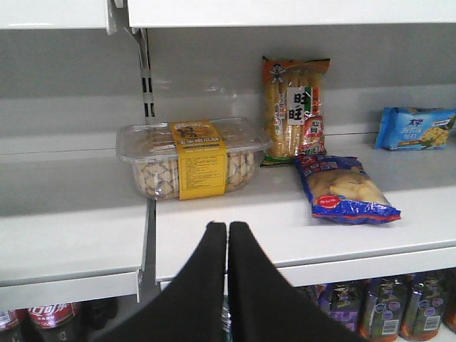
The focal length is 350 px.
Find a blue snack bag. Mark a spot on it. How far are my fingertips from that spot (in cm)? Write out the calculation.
Where the fingertips would meet: pixel (228, 247), depth ≈ 12.0 cm
Blue snack bag: pixel (407, 128), depth ≈ 69.4 cm
Forward = object depth - fingertip depth = 69.4 - 12.0 = 57.4 cm
Right of the fingertips ≈ 35.4 cm
Down from the fingertips ≈ -9.2 cm
Straight-line distance = √(forward² + right² + down²) = √(57.4² + 35.4² + (-9.2)²) = 68.1 cm
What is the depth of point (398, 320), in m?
0.62
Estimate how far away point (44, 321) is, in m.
0.56
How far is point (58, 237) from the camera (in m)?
0.47
